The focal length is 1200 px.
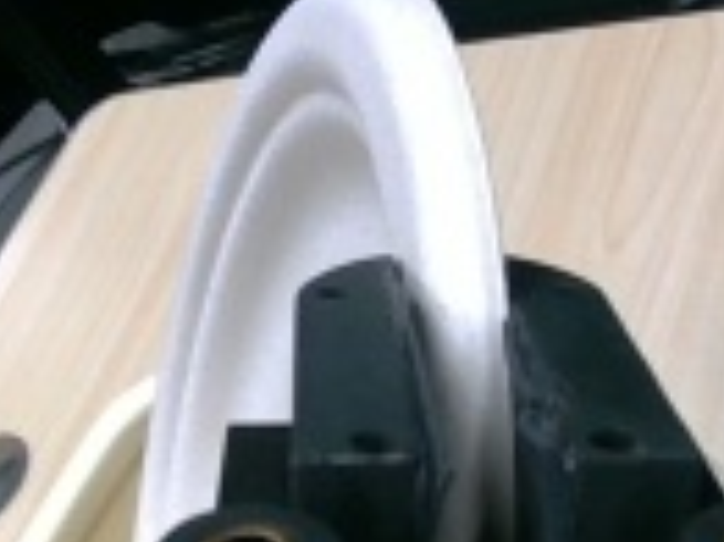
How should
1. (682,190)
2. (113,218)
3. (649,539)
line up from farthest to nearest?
(113,218) > (682,190) > (649,539)

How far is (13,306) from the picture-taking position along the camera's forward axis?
0.605 meters

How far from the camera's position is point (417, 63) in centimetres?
12.5

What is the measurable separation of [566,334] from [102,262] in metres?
0.521

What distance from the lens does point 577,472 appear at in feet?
0.252

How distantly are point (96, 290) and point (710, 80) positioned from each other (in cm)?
29.8

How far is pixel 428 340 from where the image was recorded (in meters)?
0.100

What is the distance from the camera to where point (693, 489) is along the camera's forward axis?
3.06 inches

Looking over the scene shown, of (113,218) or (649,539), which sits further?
(113,218)

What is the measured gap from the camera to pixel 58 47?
1.632 metres

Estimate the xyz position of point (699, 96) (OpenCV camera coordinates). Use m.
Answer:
(0.134, -0.069, 0.479)

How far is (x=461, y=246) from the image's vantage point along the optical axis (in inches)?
4.07

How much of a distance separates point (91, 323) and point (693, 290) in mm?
285

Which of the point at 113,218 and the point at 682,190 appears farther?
the point at 113,218

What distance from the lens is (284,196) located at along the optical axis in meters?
0.204

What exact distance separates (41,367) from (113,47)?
1.246m

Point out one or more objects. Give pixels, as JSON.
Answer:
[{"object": "white plate", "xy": [350, 201]}]

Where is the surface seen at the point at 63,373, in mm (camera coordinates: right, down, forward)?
(-138, 47, 552)
